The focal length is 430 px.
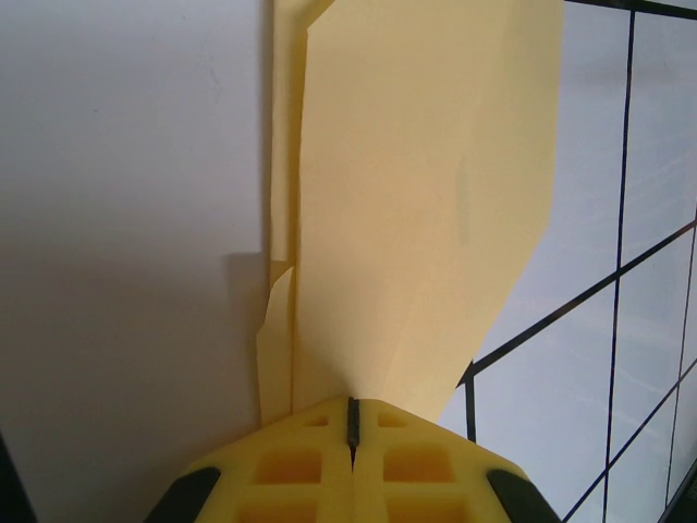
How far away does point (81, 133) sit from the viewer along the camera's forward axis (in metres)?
0.058

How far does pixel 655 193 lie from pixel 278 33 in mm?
191

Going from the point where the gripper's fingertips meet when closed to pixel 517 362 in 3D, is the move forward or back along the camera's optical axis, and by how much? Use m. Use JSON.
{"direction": "forward", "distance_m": 0.046}

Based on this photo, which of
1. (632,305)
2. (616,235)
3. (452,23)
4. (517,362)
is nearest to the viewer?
(452,23)

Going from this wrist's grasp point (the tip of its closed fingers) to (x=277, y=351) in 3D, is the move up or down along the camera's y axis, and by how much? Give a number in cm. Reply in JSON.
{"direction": "up", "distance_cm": 1.8}

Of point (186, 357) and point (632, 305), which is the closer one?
point (186, 357)

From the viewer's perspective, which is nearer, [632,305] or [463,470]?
[463,470]

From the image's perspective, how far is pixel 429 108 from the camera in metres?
0.095

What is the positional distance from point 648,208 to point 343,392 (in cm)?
17.3

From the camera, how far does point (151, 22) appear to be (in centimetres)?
6.1

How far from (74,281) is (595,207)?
0.163 meters

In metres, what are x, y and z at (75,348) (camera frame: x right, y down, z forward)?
(-0.039, 0.012, 0.062)

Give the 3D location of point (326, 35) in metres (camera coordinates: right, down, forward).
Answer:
(-0.004, -0.041, 0.077)

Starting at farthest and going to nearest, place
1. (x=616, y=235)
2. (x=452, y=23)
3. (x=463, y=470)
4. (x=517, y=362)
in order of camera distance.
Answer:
(x=616, y=235) > (x=517, y=362) > (x=452, y=23) > (x=463, y=470)

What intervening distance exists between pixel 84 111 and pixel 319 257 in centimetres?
4.4

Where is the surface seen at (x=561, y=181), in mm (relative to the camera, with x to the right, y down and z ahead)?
(70, -27, 139)

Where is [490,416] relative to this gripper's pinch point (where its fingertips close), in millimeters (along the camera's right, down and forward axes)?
(44, 14, 40)

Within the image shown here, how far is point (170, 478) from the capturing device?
73 mm

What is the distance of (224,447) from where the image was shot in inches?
2.83

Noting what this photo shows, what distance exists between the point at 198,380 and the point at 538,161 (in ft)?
0.366

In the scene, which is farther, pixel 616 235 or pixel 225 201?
pixel 616 235

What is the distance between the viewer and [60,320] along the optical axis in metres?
0.060

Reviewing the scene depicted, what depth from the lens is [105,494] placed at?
0.220ft

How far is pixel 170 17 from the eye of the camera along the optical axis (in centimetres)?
6.2

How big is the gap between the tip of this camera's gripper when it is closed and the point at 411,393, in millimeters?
21

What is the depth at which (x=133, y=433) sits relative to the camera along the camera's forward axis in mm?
68
